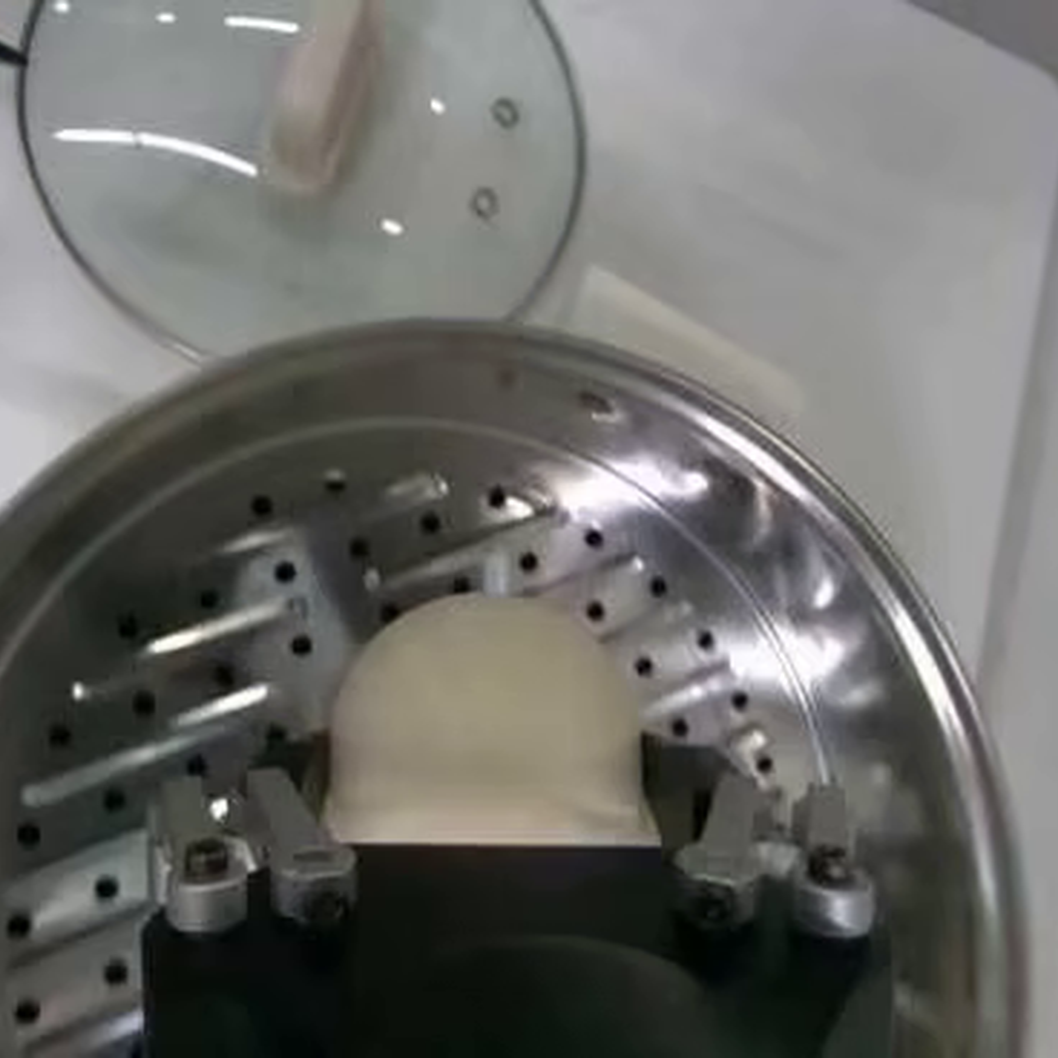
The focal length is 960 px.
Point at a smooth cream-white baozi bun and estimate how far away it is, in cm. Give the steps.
Position in the image: (475, 725)
Opposite edges: (332, 720), (639, 720)
Apparent span = 639 - 332 = 307 px
True span ≈ 7.7 cm
Depth = focal length · true span / apparent span = 960 · 7.7 / 307 = 24.1 cm
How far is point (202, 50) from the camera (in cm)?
48.3
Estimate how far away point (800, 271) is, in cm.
53.8
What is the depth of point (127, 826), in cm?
27.4
